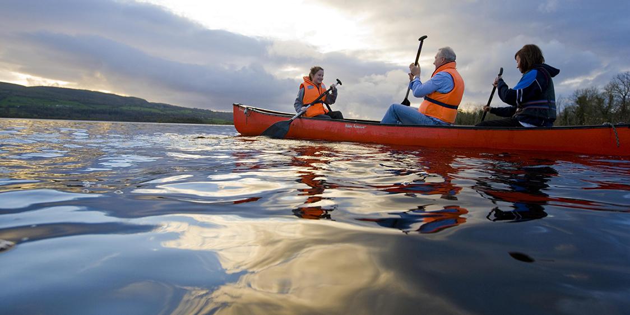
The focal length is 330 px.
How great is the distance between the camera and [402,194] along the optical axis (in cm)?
253

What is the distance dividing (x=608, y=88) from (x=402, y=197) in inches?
1336

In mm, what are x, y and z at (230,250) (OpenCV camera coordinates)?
(-362, 400, 1409)

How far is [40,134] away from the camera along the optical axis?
10484 millimetres

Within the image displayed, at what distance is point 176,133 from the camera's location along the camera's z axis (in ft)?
53.0

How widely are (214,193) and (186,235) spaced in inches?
41.4

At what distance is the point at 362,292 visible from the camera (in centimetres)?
102

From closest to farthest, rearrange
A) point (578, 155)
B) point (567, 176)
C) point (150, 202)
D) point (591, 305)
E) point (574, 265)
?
point (591, 305), point (574, 265), point (150, 202), point (567, 176), point (578, 155)

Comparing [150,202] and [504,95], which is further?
[504,95]

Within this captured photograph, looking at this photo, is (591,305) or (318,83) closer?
(591,305)

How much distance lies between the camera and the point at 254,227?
175 centimetres

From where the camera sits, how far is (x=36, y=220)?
72.4 inches

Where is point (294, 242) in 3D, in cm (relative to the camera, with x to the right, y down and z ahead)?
(-9, 39, 149)

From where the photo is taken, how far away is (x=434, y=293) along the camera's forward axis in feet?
3.34

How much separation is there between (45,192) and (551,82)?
25.0 ft

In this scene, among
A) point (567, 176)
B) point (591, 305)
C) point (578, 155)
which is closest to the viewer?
point (591, 305)

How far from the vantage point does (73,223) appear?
5.85 ft

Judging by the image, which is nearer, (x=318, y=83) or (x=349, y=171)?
(x=349, y=171)

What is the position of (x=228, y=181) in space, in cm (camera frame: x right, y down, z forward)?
(-84, 23, 319)

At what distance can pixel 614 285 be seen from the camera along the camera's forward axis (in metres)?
1.10

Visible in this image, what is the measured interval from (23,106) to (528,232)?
102304mm

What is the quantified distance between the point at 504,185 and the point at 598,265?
1832mm

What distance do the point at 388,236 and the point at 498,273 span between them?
0.50m
